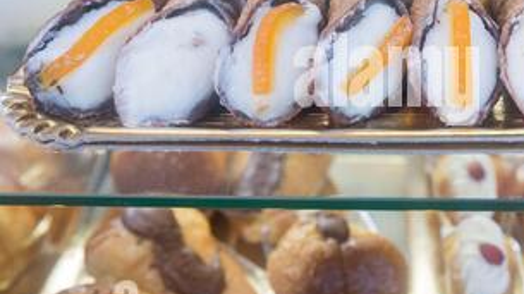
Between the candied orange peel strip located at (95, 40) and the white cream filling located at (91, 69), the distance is 14 mm.
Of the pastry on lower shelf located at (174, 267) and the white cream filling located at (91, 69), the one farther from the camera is the pastry on lower shelf.
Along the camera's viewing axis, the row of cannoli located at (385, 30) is 572 mm out.
